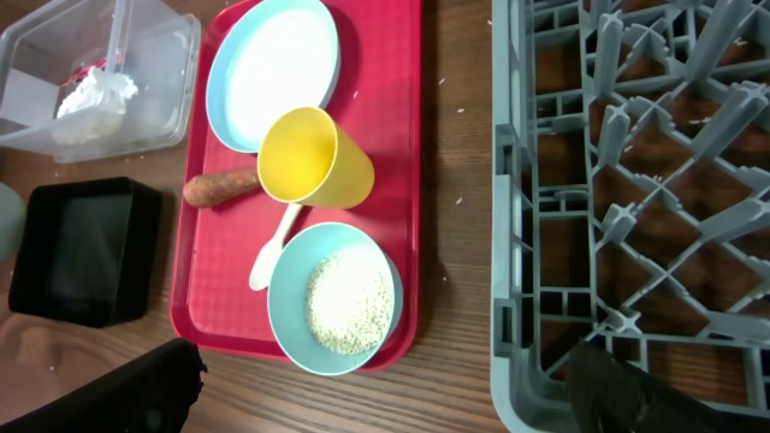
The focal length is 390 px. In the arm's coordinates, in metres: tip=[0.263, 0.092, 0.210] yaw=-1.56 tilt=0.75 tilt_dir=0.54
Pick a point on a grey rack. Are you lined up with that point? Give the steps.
Grey rack: pixel (527, 392)
Going straight down, the gripper lands at: (507, 317)
Gap right in the image ≈ 0.018 m
Gap up in the image ≈ -0.038 m
Image right, in the arm's axes = (cos(yaw), sin(yaw)) = (cos(-1.56), sin(-1.56)) = (0.011, -1.000)
Image up, in the arm's axes = (-sin(yaw), cos(yaw)) = (1.000, 0.011)
Move = gap right × image right + gap up × image up = 0.018 × (0.011, -1.000) + (-0.038) × (1.000, 0.011) = (-0.038, -0.018) m
Target = tip + move = (0.263, 0.092) + (-0.038, -0.018) = (0.225, 0.074) m
Length of the move = √((-0.038)² + (-0.018)²) = 0.042 m
Lined up (within 0.02 m)? 0.042 ≥ 0.02, so no
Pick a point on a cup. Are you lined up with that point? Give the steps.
Cup: pixel (314, 164)
Going straight down, the gripper lands at: (507, 317)
Gap right in the image ≈ -0.152 m
Gap up in the image ≈ 0.129 m
Image right, in the arm's axes = (cos(yaw), sin(yaw)) = (cos(-1.56), sin(-1.56)) = (0.011, -1.000)
Image up, in the arm's axes = (-sin(yaw), cos(yaw)) = (1.000, 0.011)
Move = gap right × image right + gap up × image up = -0.152 × (0.011, -1.000) + 0.129 × (1.000, 0.011) = (0.127, 0.153) m
Target = tip + move = (0.263, 0.092) + (0.127, 0.153) = (0.390, 0.245) m
Length of the move = √(0.127² + 0.153²) = 0.199 m
Lined up (within 0.02 m)? 0.199 ≥ 0.02, so no
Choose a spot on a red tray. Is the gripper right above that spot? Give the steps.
Red tray: pixel (218, 312)
Going straight down, the gripper lands at: (507, 317)
Gap right in the image ≈ -0.301 m
Gap up in the image ≈ -0.003 m
Image right, in the arm's axes = (cos(yaw), sin(yaw)) = (cos(-1.56), sin(-1.56)) = (0.011, -1.000)
Image up, in the arm's axes = (-sin(yaw), cos(yaw)) = (1.000, 0.011)
Move = gap right × image right + gap up × image up = -0.301 × (0.011, -1.000) + (-0.003) × (1.000, 0.011) = (-0.006, 0.301) m
Target = tip + move = (0.263, 0.092) + (-0.006, 0.301) = (0.257, 0.393) m
Length of the move = √((-0.006)² + 0.301²) = 0.301 m
Lined up (within 0.02 m)? 0.301 ≥ 0.02, so no
